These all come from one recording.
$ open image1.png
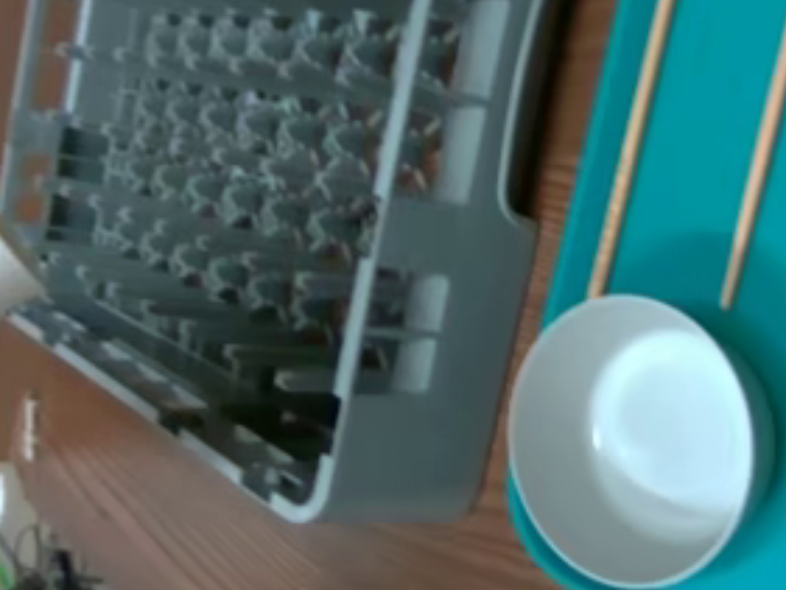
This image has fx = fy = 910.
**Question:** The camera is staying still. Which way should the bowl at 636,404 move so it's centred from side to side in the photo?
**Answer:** left

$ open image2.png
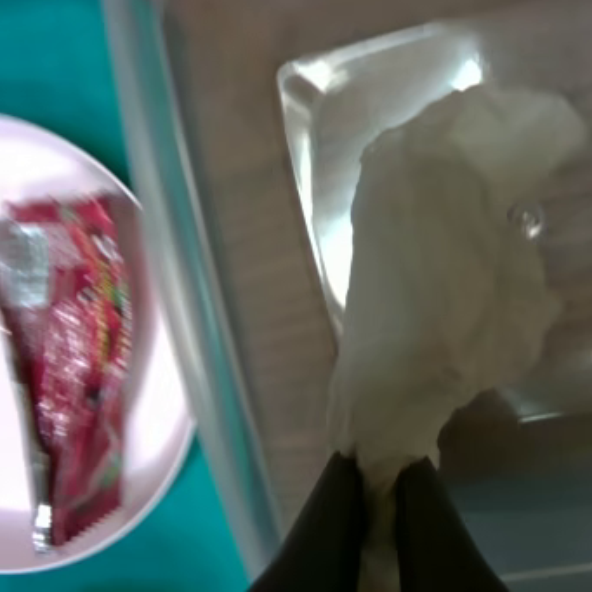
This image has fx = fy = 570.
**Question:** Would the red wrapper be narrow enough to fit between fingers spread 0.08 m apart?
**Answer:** yes

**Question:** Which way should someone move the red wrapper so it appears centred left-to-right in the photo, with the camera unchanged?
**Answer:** right

